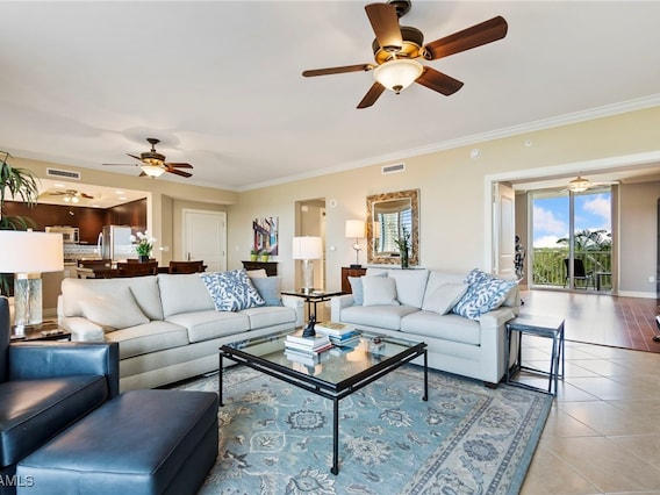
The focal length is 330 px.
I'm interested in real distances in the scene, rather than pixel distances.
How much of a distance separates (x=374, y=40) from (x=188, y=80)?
1.72 m

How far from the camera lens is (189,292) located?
135 inches

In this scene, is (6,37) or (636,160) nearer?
(6,37)

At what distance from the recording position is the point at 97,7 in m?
2.07

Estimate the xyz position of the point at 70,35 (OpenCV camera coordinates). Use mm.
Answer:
(-1842, -1503, 2336)

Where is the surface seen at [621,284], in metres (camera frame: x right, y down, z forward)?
(6.61, 0.83, 7.69)

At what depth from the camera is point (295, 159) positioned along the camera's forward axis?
5.78 meters

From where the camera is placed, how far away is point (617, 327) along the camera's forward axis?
480cm

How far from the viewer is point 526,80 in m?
3.08

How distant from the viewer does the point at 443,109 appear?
147 inches

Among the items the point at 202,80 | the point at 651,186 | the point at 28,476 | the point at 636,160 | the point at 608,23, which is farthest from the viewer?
the point at 651,186

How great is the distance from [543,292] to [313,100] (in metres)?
7.92

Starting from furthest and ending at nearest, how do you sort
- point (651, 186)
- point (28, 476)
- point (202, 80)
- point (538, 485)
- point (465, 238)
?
point (651, 186)
point (465, 238)
point (202, 80)
point (538, 485)
point (28, 476)

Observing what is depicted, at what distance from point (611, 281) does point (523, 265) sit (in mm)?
1811

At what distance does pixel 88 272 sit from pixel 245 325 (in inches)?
150

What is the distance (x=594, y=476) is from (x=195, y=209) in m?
8.25

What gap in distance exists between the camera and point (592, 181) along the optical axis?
7324 mm

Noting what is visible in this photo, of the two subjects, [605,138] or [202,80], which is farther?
[605,138]

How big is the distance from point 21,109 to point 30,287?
2457 millimetres

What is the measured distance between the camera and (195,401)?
5.56ft

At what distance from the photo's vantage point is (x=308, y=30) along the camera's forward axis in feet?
7.63

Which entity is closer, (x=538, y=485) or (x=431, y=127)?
(x=538, y=485)

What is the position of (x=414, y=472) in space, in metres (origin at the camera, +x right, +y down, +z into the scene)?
(0.44, 1.17, 1.74)
